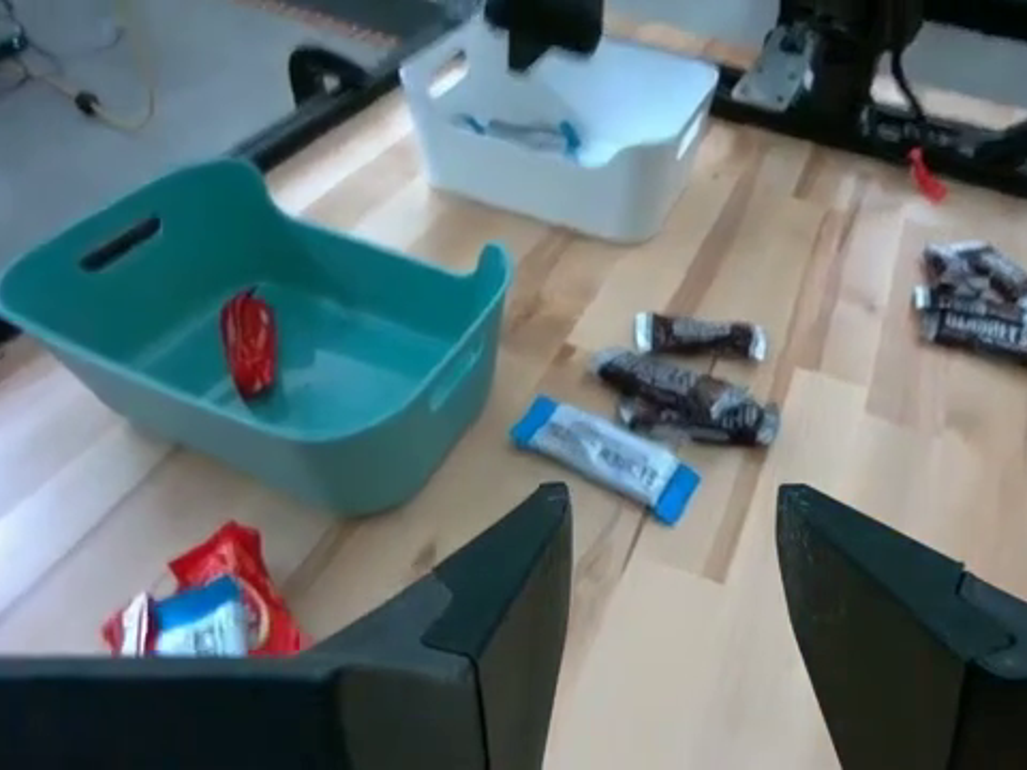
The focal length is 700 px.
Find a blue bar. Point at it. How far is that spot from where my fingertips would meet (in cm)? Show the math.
Where the fingertips would meet: at (678, 512), depth ≈ 11.0 cm
Blue bar: at (608, 454), depth ≈ 34.3 cm
Forward = object depth − fingertip depth = 34.3 − 11.0 = 23.3 cm
Right of the fingertips ≈ -1.3 cm
Down from the fingertips ≈ 1.2 cm
Straight-line distance = √(forward² + right² + down²) = √(23.3² + (-1.3)² + 1.2²) = 23.4 cm
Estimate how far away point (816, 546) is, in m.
0.09
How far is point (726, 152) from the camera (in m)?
0.58
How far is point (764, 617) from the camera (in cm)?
30.2
